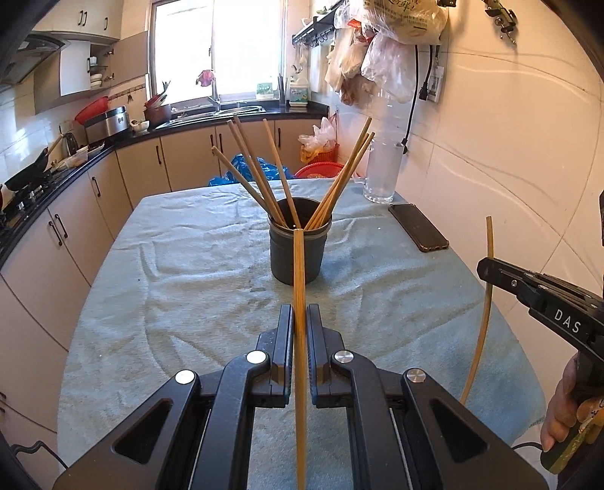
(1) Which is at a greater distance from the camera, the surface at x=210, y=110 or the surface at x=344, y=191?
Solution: the surface at x=210, y=110
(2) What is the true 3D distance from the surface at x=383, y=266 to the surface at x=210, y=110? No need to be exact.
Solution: ~1790 millimeters
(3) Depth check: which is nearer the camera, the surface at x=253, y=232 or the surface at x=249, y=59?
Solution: the surface at x=253, y=232
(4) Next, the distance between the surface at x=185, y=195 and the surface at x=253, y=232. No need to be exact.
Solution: ~260 millimeters
